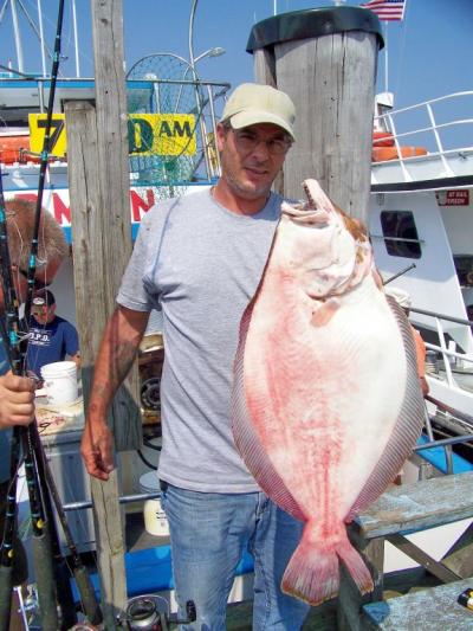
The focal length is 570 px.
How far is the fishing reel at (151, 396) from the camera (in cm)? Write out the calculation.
Opposite edges: (152, 377), (152, 410)
True span ≈ 27.5 cm
Apparent span = 410 - 377 = 33 px
Depth = focal length * true span / apparent span = 570 * 27.5 / 33 = 475.0 cm
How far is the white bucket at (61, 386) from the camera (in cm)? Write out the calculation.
Opposite edges: (60, 361), (60, 406)
True span ≈ 27.6 cm
Apparent span = 406 - 361 = 45 px
Depth = focal length * true span / apparent span = 570 * 27.6 / 45 = 349.6 cm
